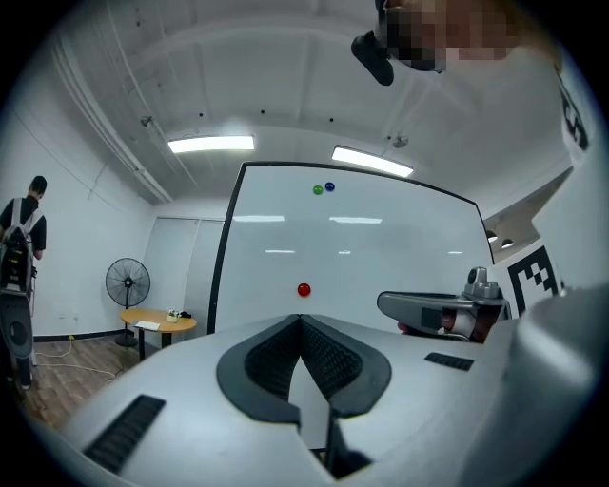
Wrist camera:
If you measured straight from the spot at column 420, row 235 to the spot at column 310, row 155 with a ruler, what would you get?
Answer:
Approx. 256.3cm
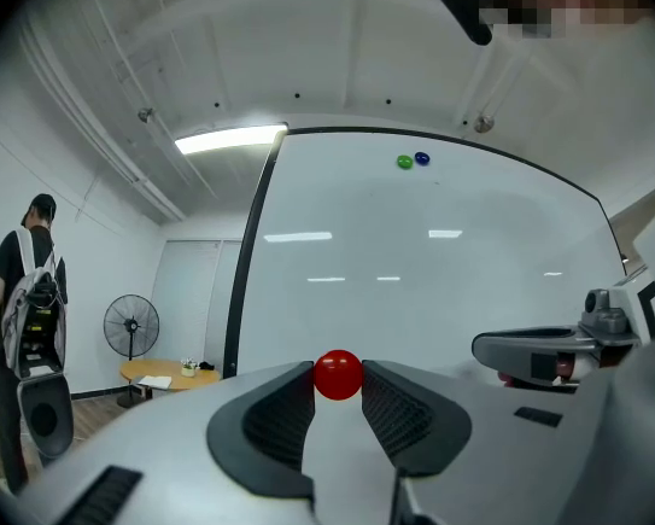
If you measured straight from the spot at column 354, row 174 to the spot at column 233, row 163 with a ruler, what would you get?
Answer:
Approx. 286.1cm
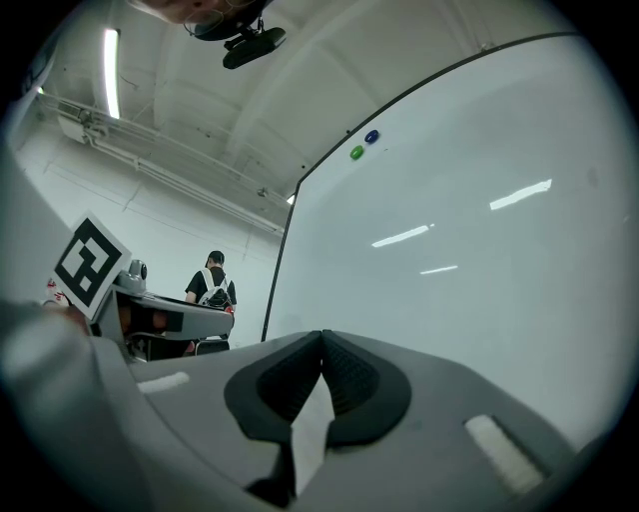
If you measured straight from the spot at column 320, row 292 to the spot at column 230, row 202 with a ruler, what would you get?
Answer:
Approx. 295.4cm
